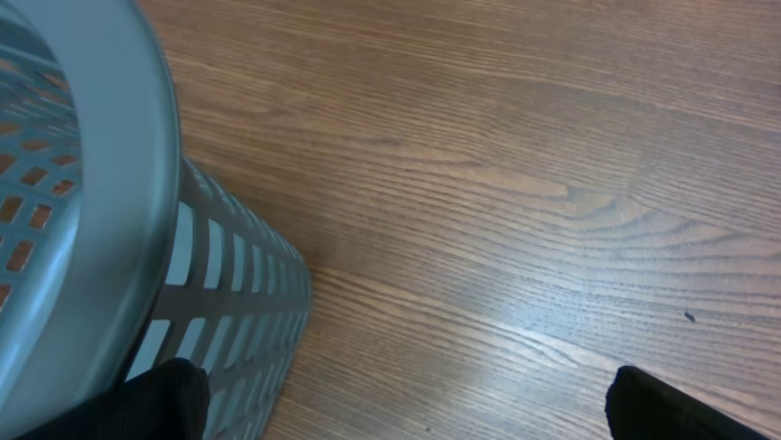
the grey basket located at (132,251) left or right of hand = left
